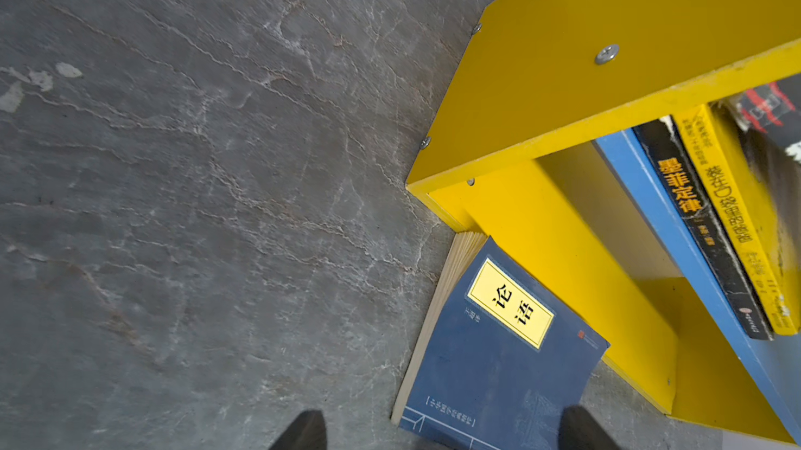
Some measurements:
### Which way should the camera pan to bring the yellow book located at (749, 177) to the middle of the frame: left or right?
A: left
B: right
B: right

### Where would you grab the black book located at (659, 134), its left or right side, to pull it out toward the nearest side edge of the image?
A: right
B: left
A: right

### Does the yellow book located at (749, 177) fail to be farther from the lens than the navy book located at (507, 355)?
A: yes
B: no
A: yes

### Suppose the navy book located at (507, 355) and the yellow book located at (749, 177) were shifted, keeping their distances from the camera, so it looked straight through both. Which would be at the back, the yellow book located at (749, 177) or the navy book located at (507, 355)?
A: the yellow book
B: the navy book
B: the navy book

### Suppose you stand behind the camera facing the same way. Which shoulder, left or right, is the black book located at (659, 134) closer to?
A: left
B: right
B: right

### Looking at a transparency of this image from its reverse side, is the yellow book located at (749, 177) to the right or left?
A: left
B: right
A: left

